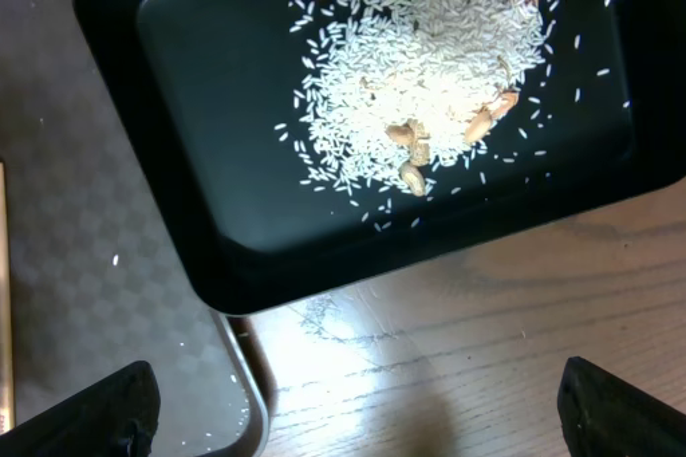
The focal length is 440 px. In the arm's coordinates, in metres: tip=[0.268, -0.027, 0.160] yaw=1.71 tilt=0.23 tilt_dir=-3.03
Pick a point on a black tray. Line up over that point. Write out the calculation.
Black tray: pixel (197, 58)
Going straight down, the gripper lands at: (349, 242)
Gap right in the picture ≈ -0.084 m
Gap up in the picture ≈ 0.104 m
Picture right, in the arm's axes = (cos(yaw), sin(yaw)) = (cos(1.71), sin(1.71)) = (-0.139, 0.990)
Picture up, in the arm's axes = (-sin(yaw), cos(yaw)) = (-0.990, -0.139)
Move = gap right * picture right + gap up * picture up = -0.084 * (-0.139, 0.990) + 0.104 * (-0.990, -0.139) = (-0.091, -0.098) m
Goal = tip + move = (0.268, -0.027) + (-0.091, -0.098) = (0.177, -0.125) m
Length of the move = sqrt((-0.091)^2 + (-0.098)^2) = 0.134 m
Lined up before the move (within 0.02 m)? 0.134 >= 0.02, so no
